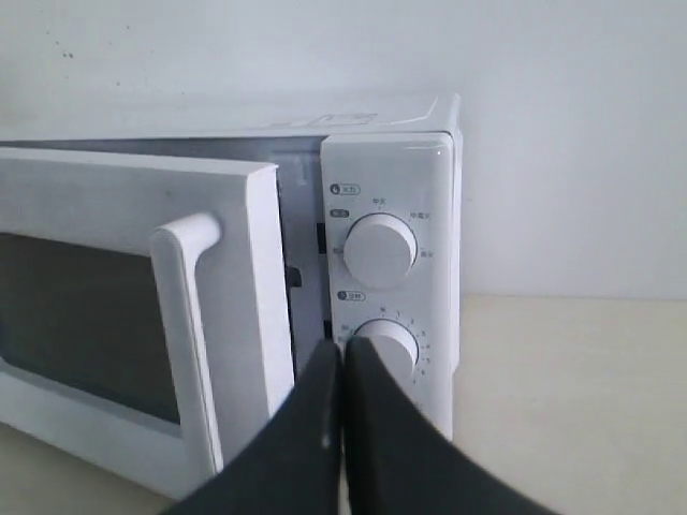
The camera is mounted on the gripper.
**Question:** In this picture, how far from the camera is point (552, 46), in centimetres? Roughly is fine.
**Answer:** 55 cm.

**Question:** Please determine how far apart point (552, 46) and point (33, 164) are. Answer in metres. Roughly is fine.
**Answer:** 0.49 m.

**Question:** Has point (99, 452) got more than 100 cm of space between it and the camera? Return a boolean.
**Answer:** False

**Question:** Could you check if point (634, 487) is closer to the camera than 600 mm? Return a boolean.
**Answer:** True

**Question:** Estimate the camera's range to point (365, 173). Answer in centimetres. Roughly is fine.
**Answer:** 33 cm.

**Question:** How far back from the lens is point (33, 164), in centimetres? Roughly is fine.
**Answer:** 35 cm.

